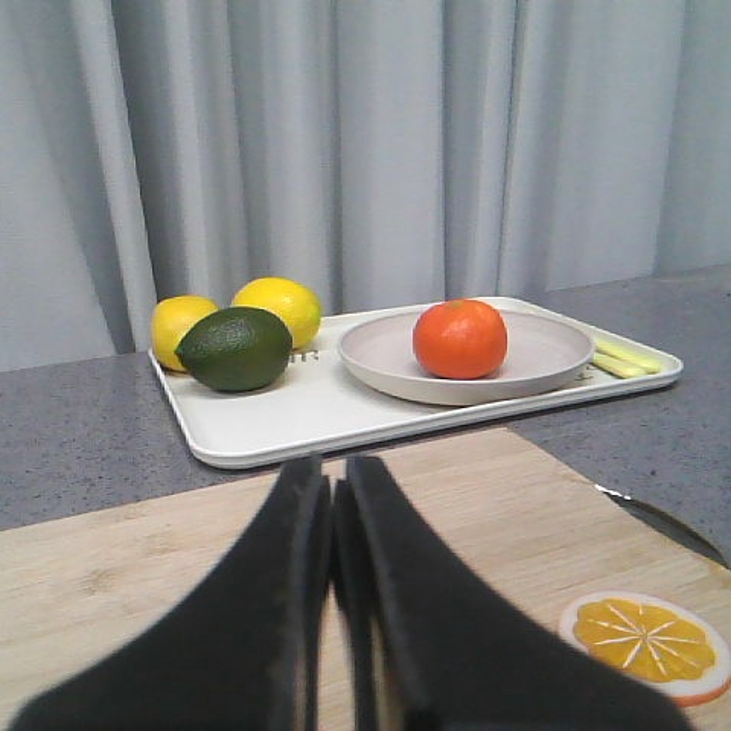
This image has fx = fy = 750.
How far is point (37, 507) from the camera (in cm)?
42.2
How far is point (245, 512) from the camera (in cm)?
37.6
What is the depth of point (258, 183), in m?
0.734
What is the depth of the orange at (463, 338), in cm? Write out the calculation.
Real size ≈ 6.8 cm
Edges: (413, 338), (506, 338)
Apparent size = 506 - 413 = 93 px
Distance from the camera = focal length · real size / apparent size = 750 · 6.8 / 93 = 54.8 cm
